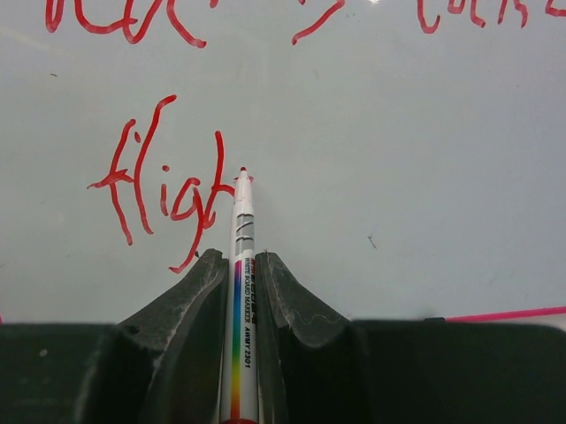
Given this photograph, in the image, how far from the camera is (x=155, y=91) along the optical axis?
188 mm

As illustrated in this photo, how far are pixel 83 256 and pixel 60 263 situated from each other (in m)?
0.014

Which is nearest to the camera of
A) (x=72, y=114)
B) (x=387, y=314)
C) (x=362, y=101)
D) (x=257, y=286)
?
(x=257, y=286)

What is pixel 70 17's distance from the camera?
0.169 metres

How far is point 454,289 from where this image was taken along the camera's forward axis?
26.7 cm

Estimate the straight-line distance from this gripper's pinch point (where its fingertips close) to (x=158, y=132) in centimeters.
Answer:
9.0

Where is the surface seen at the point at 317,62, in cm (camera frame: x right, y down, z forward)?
(1.7, -7.6, 19.7)

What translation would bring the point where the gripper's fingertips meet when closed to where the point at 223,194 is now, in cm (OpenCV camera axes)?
(-1.7, -2.8, 6.6)

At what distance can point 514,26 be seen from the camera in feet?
0.680

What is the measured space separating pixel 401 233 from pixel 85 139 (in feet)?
0.625

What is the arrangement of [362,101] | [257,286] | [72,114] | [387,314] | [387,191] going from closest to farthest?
[257,286] < [72,114] < [362,101] < [387,191] < [387,314]

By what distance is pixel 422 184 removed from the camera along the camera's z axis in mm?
233

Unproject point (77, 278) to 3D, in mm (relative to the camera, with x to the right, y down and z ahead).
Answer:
(-122, 40, 217)

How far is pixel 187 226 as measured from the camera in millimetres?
218

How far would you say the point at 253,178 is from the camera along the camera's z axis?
214 mm

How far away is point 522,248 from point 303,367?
0.268 m

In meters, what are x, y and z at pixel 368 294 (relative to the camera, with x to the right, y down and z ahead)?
(0.055, 0.054, 0.257)

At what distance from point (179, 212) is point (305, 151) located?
7.9cm

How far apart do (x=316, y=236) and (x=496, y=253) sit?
0.404 feet

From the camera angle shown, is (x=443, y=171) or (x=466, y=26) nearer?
(x=466, y=26)

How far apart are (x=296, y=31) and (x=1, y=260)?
0.674 ft

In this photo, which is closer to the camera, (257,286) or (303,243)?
(257,286)

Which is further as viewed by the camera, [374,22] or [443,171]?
[443,171]

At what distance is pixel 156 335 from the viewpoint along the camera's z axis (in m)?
0.066

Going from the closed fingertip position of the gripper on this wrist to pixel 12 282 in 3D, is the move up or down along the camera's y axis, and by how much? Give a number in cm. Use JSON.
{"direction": "down", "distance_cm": 2.3}

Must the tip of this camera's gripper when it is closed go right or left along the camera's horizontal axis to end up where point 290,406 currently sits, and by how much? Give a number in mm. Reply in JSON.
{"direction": "right", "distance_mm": 18}

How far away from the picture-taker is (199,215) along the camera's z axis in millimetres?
217
